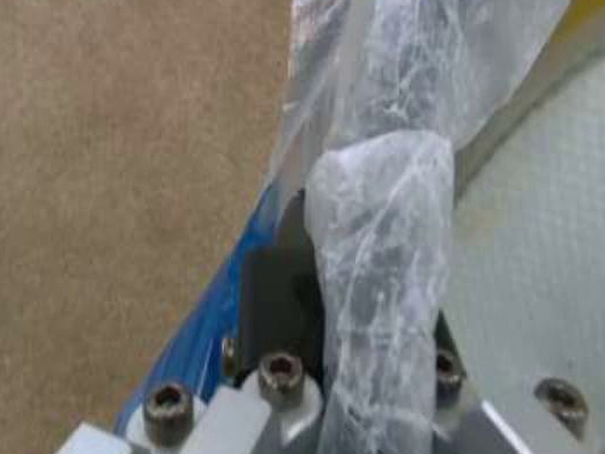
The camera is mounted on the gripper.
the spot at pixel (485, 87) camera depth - 10.4 centimetres
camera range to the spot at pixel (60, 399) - 40.0 centimetres
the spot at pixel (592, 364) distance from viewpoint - 15.5 centimetres
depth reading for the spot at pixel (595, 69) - 14.4 centimetres
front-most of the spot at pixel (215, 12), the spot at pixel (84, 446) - The spot at pixel (84, 446)
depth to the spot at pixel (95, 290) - 43.9 centimetres
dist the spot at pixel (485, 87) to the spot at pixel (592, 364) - 8.2 centimetres
